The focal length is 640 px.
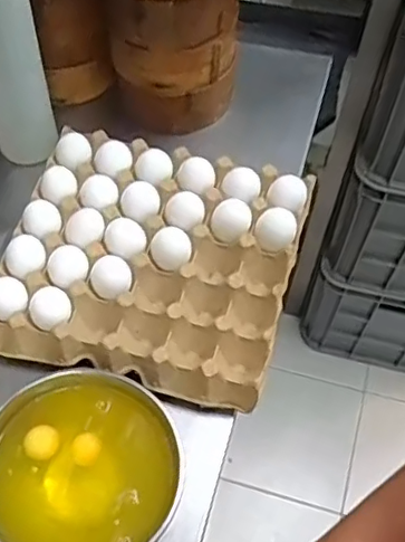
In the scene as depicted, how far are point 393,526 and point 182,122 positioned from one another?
520mm

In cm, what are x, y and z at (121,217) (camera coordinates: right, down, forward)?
(-8.4, -5.4, 66.2)

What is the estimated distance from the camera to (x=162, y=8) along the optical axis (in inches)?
26.28

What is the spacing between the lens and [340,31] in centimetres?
136.7

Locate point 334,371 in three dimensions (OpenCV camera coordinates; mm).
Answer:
(304, 235, 1505)

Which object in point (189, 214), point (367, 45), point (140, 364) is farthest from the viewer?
point (367, 45)

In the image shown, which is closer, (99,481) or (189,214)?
(99,481)

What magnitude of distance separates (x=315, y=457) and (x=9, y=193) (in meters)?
1.060

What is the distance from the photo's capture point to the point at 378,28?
0.978 metres

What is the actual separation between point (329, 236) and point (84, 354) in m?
0.776

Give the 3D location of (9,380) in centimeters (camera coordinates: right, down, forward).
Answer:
(-19.3, 10.9, 61.9)

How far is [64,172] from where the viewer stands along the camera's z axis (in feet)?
2.287

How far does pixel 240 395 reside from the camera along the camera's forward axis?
22.95 inches

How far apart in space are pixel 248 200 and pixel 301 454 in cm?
99.5

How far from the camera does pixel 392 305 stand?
1317mm

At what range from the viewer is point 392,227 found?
114.0cm

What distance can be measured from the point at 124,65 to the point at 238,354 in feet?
1.154

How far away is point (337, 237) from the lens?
121.8 centimetres

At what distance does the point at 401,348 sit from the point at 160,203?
3.022 ft

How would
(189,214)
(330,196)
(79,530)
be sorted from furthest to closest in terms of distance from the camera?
(330,196) > (189,214) > (79,530)

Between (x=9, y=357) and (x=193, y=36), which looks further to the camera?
(x=193, y=36)

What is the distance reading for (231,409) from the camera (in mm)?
590

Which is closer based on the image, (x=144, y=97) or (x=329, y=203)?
(x=144, y=97)
